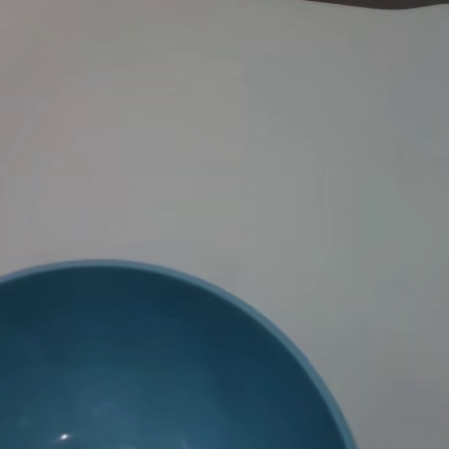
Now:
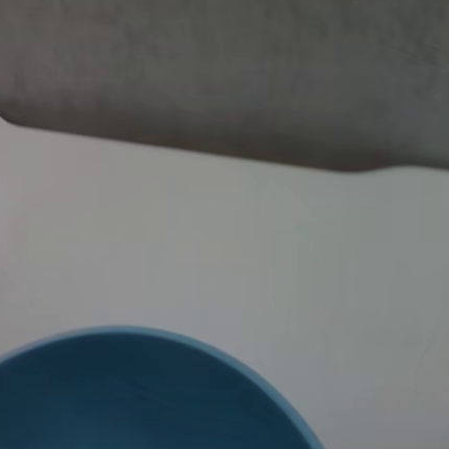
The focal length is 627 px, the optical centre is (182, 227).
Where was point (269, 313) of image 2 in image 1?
[294, 142]
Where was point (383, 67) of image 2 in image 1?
out of view
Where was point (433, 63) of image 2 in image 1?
out of view
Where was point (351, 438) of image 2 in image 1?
[381, 260]
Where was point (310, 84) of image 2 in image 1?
out of view
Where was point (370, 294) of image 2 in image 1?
[406, 122]
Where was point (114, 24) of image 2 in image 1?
out of view
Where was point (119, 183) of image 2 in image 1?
[128, 14]
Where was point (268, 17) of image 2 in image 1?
out of view
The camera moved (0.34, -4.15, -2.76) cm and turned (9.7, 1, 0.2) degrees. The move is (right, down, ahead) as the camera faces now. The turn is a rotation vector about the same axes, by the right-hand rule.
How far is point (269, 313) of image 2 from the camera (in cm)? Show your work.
In image 1: (294, 142)
Lens distortion: small
With the camera's turn undone = (294, 142) rotated by (-9.7, -1, -0.2) degrees = (282, 248)
Shift in y = 248 - 313 = -65 px
Pixels from centre = 248 - 227 = 21 px
Depth = (focal length * move down - pixels from centre * move ahead) / shift = (627 * (-4.15) - 21 * (-2.76)) / (-65) = (-2602.05 - (-57.96)) / (-65) = -2544.09 / (-65) = 39.1 cm
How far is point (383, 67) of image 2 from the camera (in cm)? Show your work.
In image 1: out of view, so can't triangulate
Depth ~ 48.4 cm
